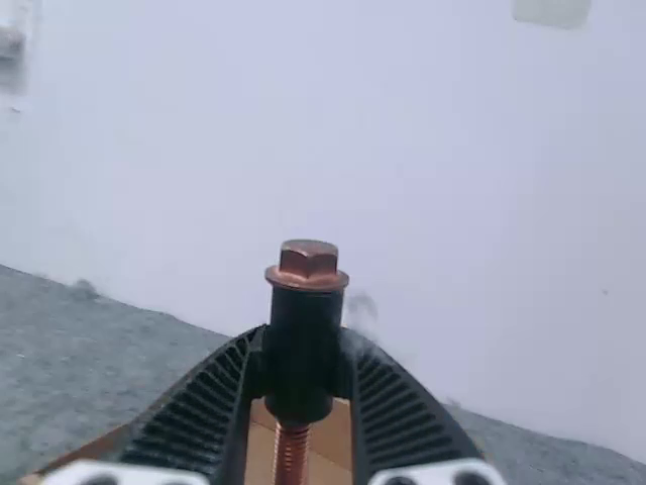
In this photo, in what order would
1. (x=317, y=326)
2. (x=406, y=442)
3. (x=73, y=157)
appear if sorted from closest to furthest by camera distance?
(x=406, y=442) → (x=317, y=326) → (x=73, y=157)

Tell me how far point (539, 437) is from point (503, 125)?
0.940 feet

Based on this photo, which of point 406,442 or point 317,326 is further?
point 317,326

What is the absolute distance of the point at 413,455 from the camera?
0.081 meters

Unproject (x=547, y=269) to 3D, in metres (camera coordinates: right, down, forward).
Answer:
(0.208, 0.028, 0.418)

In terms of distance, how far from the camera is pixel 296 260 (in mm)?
115

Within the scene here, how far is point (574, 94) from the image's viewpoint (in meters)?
0.391

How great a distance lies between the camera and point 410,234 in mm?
448

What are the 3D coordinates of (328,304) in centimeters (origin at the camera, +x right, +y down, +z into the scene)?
(0.2, 1.6, 11.4)

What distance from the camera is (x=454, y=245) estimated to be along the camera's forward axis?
43.9 centimetres

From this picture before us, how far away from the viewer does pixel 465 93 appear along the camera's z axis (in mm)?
417

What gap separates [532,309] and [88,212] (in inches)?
19.76

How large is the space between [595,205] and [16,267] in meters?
0.666

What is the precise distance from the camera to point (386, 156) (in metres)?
0.444

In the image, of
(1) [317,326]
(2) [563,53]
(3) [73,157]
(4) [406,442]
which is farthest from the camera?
(3) [73,157]

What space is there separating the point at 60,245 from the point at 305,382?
0.555m

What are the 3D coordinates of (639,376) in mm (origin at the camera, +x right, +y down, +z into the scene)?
(283, 121, 402)

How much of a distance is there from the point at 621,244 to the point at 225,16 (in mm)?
436

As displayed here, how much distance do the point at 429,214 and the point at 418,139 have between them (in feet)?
0.236

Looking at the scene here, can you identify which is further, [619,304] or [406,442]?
[619,304]

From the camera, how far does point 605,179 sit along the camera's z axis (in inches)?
15.43

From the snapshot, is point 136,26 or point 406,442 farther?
point 136,26

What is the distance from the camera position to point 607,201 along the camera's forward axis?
394 millimetres
